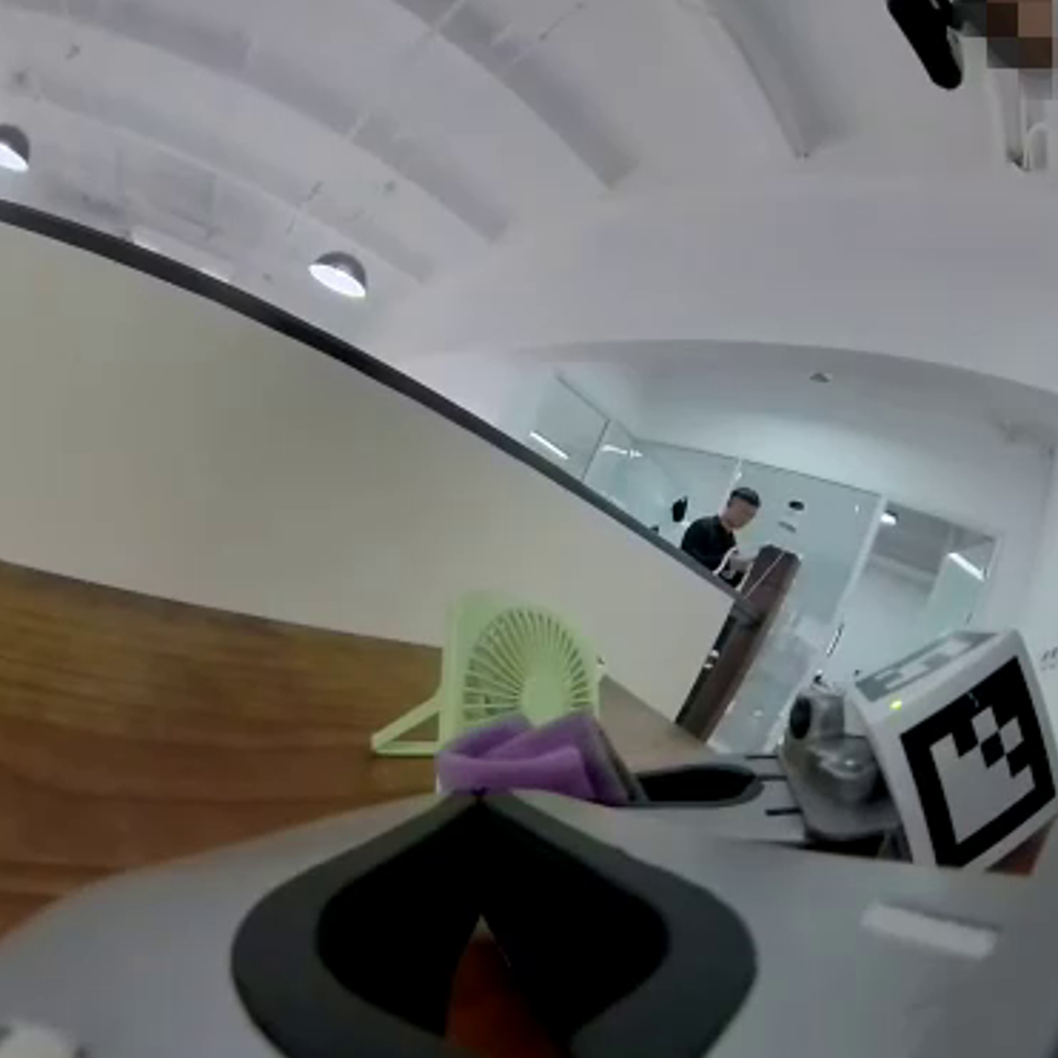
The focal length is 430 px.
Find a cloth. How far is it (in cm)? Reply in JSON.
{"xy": [534, 757], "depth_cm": 17.0}
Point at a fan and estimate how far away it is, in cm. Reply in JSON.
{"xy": [523, 671], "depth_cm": 24.7}
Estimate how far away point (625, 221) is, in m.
2.463
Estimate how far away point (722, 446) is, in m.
3.507
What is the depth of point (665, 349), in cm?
216.1
